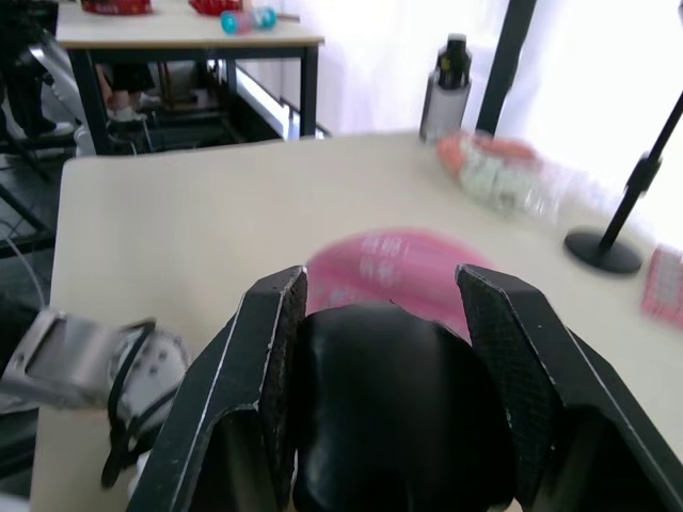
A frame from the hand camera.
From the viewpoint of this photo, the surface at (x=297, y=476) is 2.6 inches away.
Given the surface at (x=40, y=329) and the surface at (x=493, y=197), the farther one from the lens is the surface at (x=493, y=197).
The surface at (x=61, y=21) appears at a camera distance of 49.1 inches.
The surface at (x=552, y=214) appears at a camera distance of 24.1 inches.
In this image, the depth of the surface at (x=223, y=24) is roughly 52.3 inches.
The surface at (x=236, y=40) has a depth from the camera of 51.0 inches.
